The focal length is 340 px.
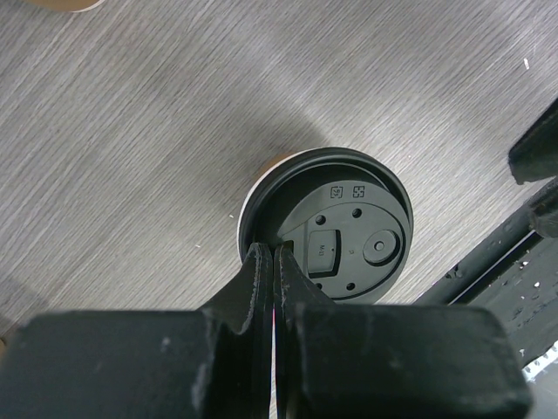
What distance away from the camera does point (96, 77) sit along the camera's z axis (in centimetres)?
21.9

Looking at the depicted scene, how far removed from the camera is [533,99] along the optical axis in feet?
0.87

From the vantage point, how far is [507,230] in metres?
0.30

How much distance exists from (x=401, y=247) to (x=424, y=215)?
0.432ft

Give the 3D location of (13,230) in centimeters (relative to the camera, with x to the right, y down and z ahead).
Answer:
(-18.8, 1.3, 23.8)

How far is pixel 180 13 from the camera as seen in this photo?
21.6cm

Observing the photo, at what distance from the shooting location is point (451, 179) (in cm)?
27.6

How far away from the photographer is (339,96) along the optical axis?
0.24m

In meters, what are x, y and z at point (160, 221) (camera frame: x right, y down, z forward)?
(-0.088, 0.007, 0.252)

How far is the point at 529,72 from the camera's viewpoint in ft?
0.85

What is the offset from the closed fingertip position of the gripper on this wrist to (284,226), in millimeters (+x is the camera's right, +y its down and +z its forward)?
(5, -12, -4)

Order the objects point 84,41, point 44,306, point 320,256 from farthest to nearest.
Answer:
point 44,306 > point 84,41 > point 320,256

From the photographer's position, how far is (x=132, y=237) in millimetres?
252

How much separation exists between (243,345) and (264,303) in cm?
4.0

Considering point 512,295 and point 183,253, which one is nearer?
point 183,253

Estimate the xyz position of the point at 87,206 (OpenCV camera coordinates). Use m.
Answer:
(-0.136, -0.004, 0.241)

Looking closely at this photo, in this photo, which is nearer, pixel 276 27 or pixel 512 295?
pixel 276 27

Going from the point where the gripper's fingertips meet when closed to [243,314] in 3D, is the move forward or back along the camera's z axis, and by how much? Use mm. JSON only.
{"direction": "back", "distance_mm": 73}

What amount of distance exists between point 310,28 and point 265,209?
146 millimetres

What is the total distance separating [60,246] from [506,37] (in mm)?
360

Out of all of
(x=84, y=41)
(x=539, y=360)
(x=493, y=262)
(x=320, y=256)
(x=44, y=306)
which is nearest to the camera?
(x=320, y=256)

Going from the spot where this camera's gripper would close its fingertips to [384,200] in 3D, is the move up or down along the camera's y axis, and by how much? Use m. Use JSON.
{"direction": "up", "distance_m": 0.023}

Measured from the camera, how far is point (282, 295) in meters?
0.09

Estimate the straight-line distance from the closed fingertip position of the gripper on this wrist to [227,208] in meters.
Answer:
0.11

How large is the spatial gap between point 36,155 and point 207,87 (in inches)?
4.86

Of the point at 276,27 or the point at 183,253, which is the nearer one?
the point at 276,27

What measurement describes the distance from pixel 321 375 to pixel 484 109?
294mm
